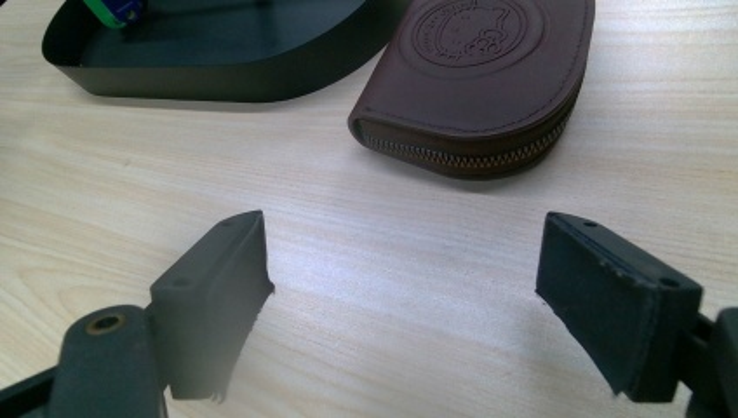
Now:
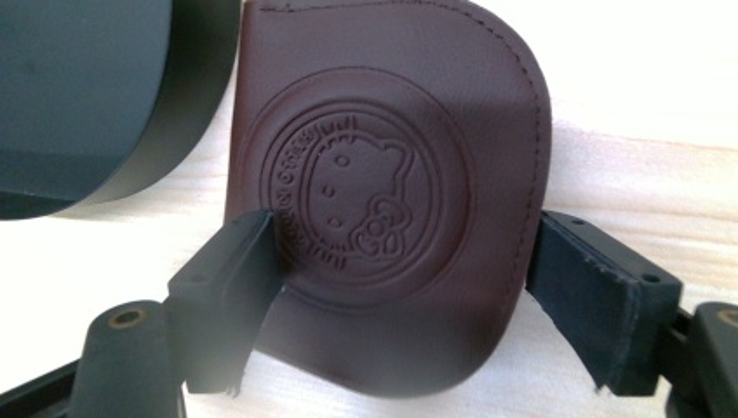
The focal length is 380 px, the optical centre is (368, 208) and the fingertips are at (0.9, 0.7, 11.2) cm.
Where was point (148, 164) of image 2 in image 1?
[331, 60]
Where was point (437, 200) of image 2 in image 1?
[524, 26]
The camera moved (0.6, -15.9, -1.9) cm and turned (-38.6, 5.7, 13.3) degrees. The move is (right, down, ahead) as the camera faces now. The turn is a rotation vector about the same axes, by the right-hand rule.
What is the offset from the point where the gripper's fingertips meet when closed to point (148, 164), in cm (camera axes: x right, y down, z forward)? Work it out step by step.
Match in image 1: (331, 60)
Lens distortion: small
With the camera's turn undone = (331, 60) rotated by (38.6, -5.7, -13.3) degrees = (132, -419)
Parallax in y = -419 - 164 = -583 px
Pixels from centre = -419 - 208 = -627 px
Depth = (focal length * move down - pixels from centre * move ahead) / parallax = (380 * (-15.9) - (-627) * (-1.9)) / (-583) = (-6042 - 1191.3) / (-583) = -7233.3 / (-583) = 12.4 cm
Right of the camera = (x - centre x) * depth / focal length = (148 - 368) * 12.4 / 380 = -7.2 cm
Down from the camera = (y - centre y) * depth / focal length = (164 - 208) * 12.4 / 380 = -1.4 cm
From the fingertips = (right, down, depth) - fingertips = (-7.2, -1.4, 12.4) - (0.9, 0.7, 11.2) = (-8.1, -2.1, 1.2) cm
Between the fingers? no
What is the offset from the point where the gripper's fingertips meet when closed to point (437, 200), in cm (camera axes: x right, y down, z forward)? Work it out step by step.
Match in image 1: (524, 26)
Lens distortion: small
With the camera's turn undone = (524, 26) rotated by (38.6, -5.7, -13.3) degrees = (482, -632)
Parallax in y = -632 - 200 = -832 px
Pixels from centre = -632 - 208 = -840 px
Depth = (focal length * move down - pixels from centre * move ahead) / parallax = (380 * (-15.9) - (-840) * (-1.9)) / (-832) = (-6042 - 1596) / (-832) = -7638 / (-832) = 9.2 cm
Right of the camera = (x - centre x) * depth / focal length = (437 - 368) * 9.2 / 380 = 1.7 cm
Down from the camera = (y - centre y) * depth / focal length = (200 - 208) * 9.2 / 380 = -0.2 cm
From the fingertips = (right, down, depth) - fingertips = (1.7, -0.2, 9.2) - (0.9, 0.7, 11.2) = (0.8, -0.9, -2.0) cm
Between the fingers? maybe
